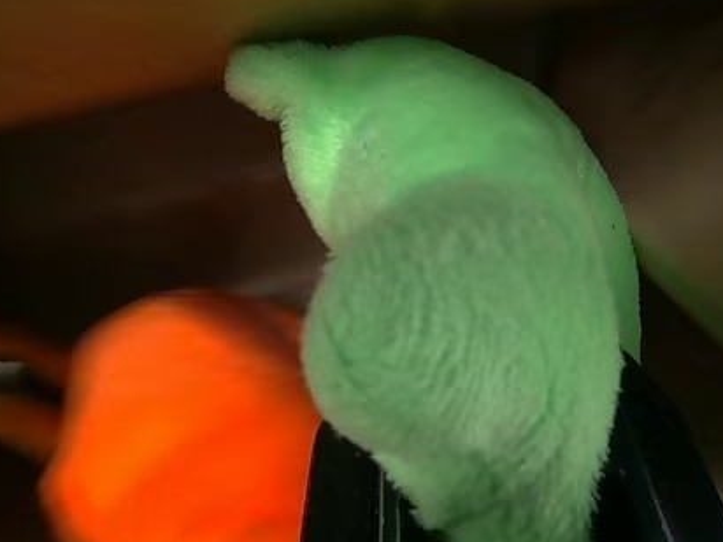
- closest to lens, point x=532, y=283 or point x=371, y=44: Point x=532, y=283.
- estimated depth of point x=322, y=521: 65 millimeters.
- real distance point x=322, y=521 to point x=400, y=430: 15 millimeters.
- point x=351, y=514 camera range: 64 millimeters.
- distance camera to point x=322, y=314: 62 millimeters.
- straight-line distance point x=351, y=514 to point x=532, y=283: 27 millimeters.
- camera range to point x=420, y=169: 73 millimeters.
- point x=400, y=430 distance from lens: 57 millimeters.
